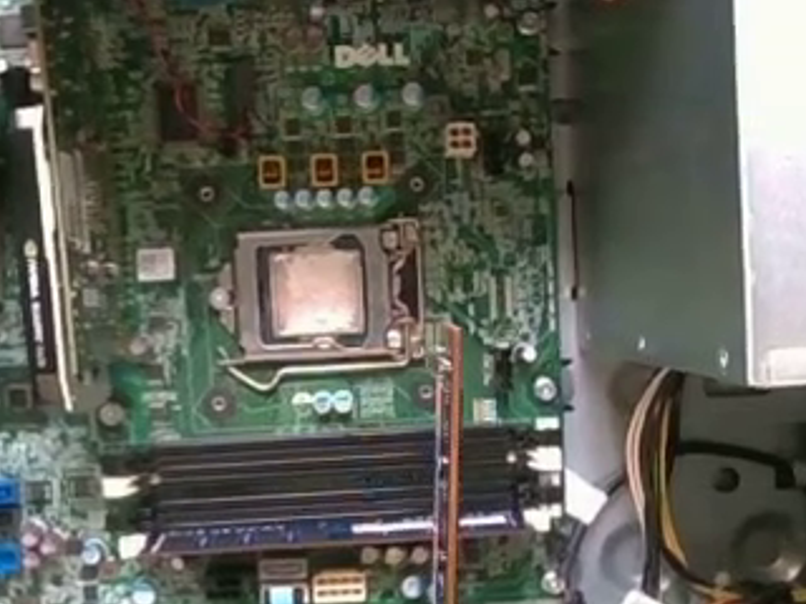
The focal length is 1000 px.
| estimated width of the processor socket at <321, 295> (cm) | 4.6 |
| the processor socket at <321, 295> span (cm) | 6.7 |
